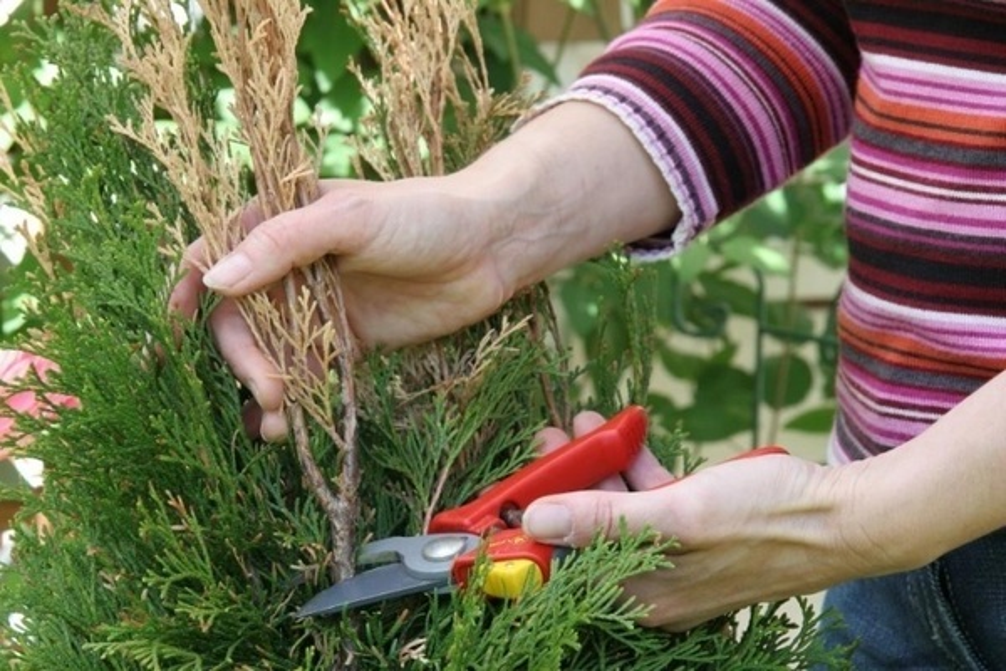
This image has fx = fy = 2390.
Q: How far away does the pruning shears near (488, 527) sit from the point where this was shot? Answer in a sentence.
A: From where the picture was taken, the pruning shears near (488, 527) is about 940 millimetres away.
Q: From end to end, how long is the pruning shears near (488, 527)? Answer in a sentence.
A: In real life, the pruning shears near (488, 527) is about 200 millimetres long.
